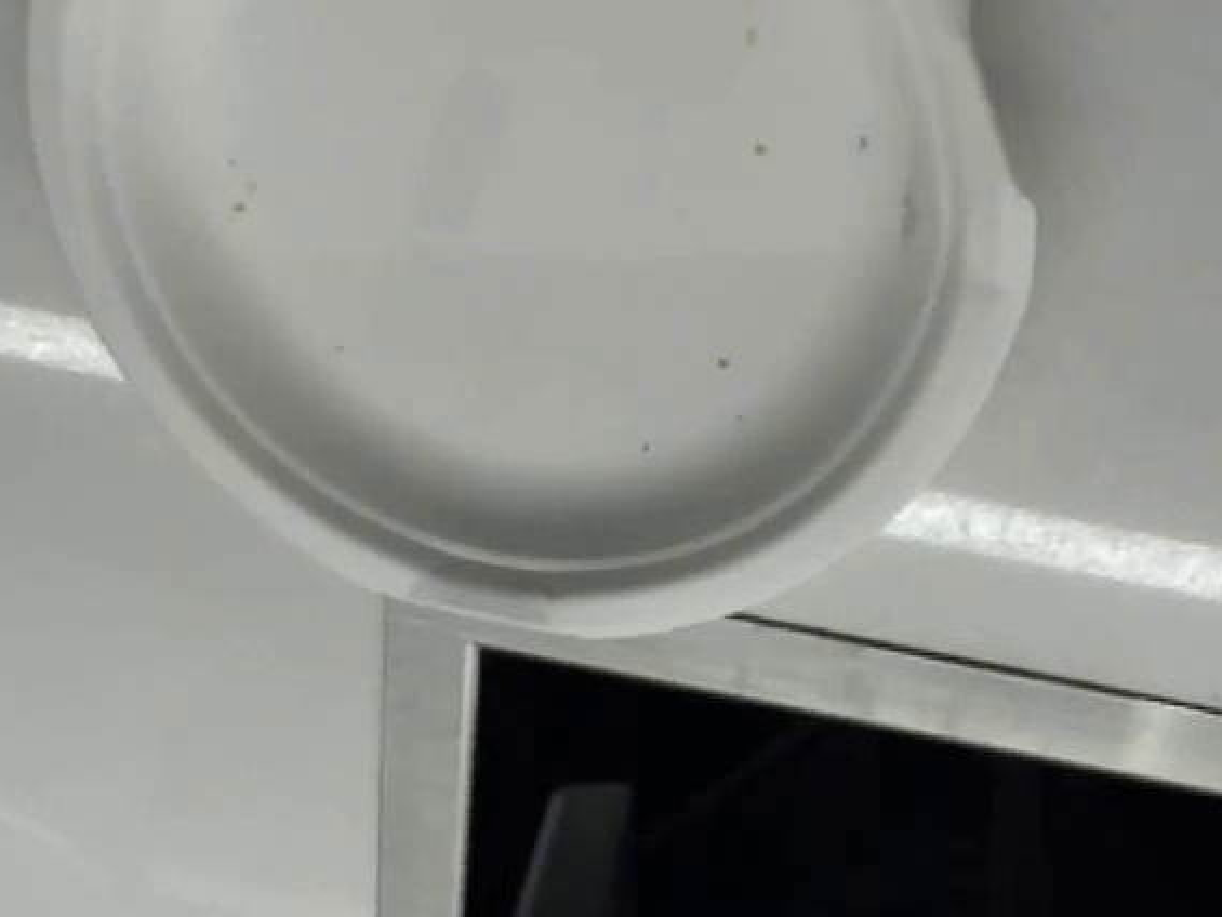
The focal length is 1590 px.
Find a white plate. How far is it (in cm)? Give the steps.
Location: (524, 267)
Edges: (72, 268), (1032, 268)
Apparent size = 1032 − 72 = 960 px
Real size ≈ 15.6 cm
Distance from the camera = focal length × real size / apparent size = 1590 × 15.6 / 960 = 25.8 cm
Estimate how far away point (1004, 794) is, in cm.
30.6
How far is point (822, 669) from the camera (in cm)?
29.3
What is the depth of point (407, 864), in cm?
33.6
